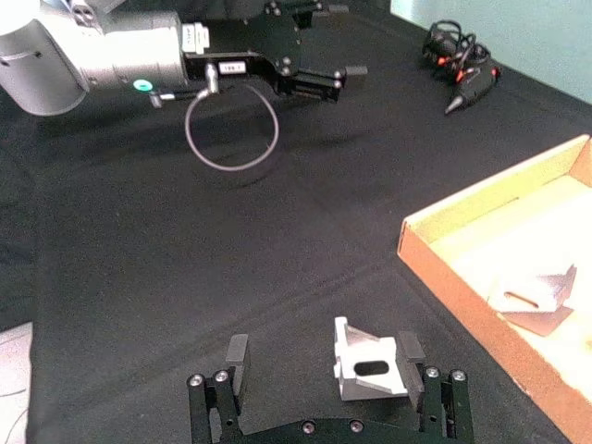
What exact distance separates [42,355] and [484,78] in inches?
20.17

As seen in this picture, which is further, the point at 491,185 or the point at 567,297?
the point at 491,185

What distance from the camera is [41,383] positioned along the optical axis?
233 mm

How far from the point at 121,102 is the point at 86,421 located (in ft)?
1.285

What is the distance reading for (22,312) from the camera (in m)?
1.118

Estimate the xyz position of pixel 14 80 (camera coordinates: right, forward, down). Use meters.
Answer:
(-0.204, 0.263, -0.104)

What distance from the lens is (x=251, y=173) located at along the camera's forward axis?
14.37 inches

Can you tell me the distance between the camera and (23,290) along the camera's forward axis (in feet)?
3.561

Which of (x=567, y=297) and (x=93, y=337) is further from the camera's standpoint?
(x=93, y=337)

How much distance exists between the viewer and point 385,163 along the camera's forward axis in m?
0.367

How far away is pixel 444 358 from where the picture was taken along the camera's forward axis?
9.10 inches

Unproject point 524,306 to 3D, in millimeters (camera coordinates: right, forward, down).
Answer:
(157, 247, 58)

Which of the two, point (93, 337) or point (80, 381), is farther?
point (93, 337)

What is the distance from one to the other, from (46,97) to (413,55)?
0.468 metres

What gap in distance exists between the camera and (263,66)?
295mm

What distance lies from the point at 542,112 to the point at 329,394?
1.310ft

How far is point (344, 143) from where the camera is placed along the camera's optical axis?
0.392 meters

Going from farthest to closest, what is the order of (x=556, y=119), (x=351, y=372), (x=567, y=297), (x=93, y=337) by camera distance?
1. (x=556, y=119)
2. (x=93, y=337)
3. (x=567, y=297)
4. (x=351, y=372)

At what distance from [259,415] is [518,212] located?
26.3 cm

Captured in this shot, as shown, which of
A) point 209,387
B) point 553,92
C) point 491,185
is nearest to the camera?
point 209,387

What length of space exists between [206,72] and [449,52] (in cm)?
33.1

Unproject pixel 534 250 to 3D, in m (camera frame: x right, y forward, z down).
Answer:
(0.187, 0.283, 0.022)

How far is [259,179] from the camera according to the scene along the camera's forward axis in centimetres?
35.8
